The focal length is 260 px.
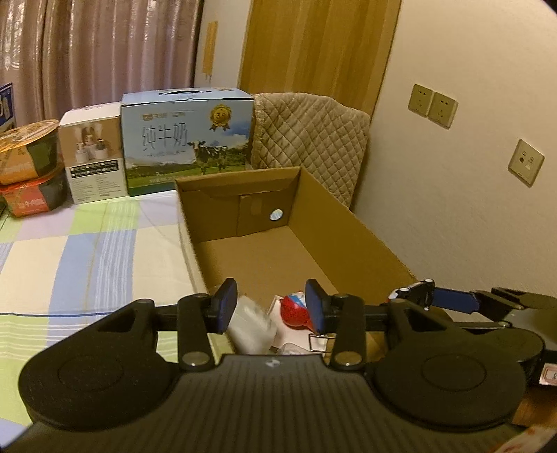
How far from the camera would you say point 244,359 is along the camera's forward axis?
6.1 centimetres

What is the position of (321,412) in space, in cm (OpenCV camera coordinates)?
(1.0, 4.0, 4.3)

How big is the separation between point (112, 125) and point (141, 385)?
0.495 m

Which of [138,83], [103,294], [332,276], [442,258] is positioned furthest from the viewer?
[138,83]

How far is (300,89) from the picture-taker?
26.75 inches

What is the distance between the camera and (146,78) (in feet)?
3.602

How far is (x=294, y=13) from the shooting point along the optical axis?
20.66 inches

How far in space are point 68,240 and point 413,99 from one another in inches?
38.21

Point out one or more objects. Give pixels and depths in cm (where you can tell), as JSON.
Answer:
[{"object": "red ball", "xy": [296, 308], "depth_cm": 30.9}, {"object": "wire clip", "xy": [319, 340]}, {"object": "blurred white container", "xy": [252, 326]}, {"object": "open cardboard box", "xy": [348, 227], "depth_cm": 35.7}, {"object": "small white box", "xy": [94, 157], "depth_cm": 41.5}, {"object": "blue milk carton", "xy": [188, 139], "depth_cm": 49.2}]

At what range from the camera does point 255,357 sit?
61 mm

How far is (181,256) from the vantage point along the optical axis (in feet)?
1.336

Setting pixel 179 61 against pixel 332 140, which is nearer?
pixel 332 140

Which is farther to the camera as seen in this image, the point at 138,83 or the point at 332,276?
the point at 138,83

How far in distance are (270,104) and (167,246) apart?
0.438 m

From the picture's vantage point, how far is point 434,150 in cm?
64.9

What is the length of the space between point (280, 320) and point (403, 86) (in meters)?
0.795

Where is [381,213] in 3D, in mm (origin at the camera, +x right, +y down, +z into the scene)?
(393, -29, 886)

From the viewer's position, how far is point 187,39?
1072 mm
